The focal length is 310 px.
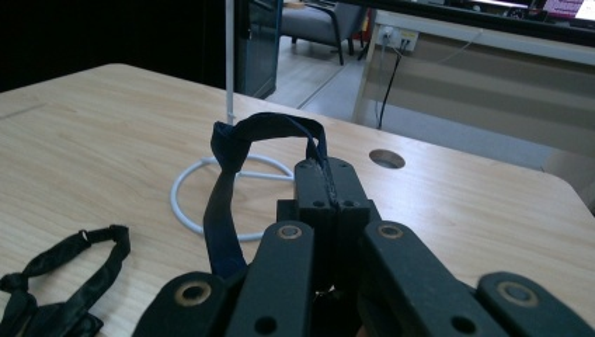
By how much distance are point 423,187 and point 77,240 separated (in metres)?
0.352

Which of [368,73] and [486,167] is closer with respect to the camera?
[486,167]

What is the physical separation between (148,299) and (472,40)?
1.436 meters

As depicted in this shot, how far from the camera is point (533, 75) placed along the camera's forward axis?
1.227 meters

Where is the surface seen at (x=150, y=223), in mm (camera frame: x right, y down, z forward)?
(-131, 50, 272)

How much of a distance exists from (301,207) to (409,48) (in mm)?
1432

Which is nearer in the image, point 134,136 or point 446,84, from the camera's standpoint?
point 134,136

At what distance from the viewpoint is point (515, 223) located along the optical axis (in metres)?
0.335

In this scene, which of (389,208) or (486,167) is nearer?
(389,208)

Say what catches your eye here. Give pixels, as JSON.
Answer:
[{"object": "bow tie", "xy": [232, 148]}]

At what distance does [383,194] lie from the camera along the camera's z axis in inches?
13.78

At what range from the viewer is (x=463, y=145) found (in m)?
1.951

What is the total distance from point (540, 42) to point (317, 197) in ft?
4.895

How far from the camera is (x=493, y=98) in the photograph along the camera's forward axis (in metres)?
1.322

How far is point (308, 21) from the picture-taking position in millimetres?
2901

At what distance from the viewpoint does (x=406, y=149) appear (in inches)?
17.59

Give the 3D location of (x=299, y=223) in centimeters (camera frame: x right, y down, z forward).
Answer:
(0.1, 1.4, 7.5)

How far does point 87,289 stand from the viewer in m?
0.192
